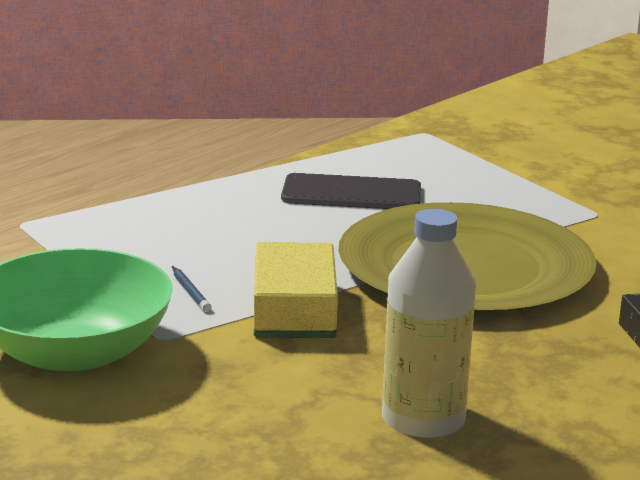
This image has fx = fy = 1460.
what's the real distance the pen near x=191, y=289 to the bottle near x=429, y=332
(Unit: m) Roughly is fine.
0.3
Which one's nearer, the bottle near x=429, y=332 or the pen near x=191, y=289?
bottle
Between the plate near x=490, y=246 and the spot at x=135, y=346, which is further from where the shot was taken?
plate near x=490, y=246
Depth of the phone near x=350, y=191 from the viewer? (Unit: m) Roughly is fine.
1.5
